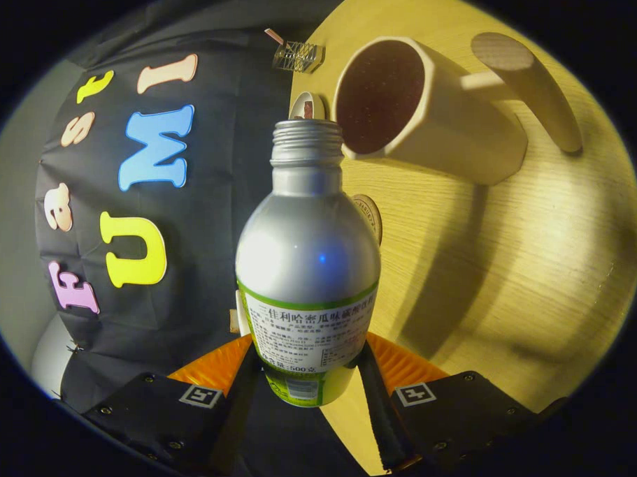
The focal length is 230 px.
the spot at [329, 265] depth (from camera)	7.7 cm
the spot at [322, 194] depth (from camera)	8.6 cm
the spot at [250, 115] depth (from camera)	65.2 cm
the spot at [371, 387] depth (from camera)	8.4 cm
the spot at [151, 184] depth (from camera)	60.8 cm
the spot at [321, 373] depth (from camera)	9.9 cm
